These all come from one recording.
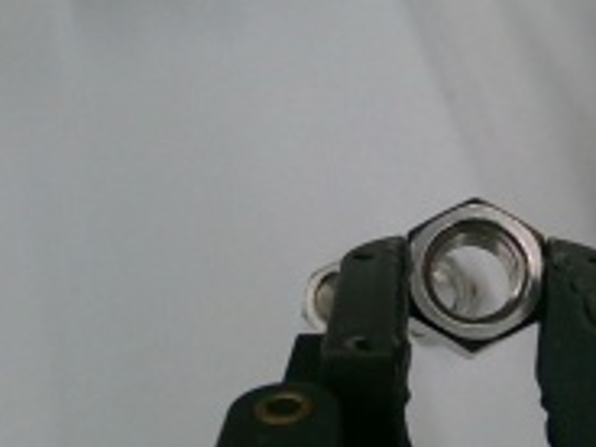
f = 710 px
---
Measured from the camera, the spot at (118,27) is 264 mm away.
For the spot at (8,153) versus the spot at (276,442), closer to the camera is the spot at (276,442).
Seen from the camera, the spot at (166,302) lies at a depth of 214 mm.
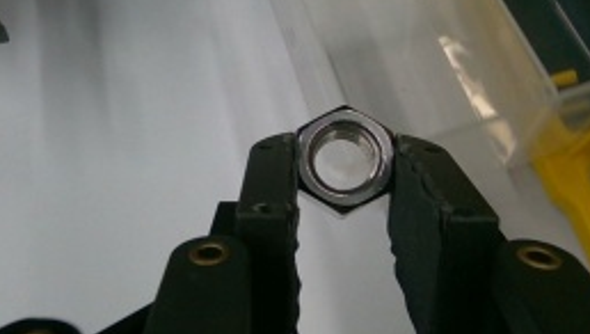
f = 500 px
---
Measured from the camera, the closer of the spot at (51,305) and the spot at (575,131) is the spot at (575,131).
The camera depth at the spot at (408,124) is 273 mm.
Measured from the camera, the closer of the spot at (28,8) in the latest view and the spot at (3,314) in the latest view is the spot at (3,314) in the latest view.
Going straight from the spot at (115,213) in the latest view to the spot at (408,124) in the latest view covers 168 mm.
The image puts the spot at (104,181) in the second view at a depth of 281 mm.
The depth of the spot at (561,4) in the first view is 211 mm.
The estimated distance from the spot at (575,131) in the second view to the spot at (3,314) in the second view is 288 mm.
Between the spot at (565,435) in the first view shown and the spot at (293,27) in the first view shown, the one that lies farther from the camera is the spot at (293,27) in the first view shown.
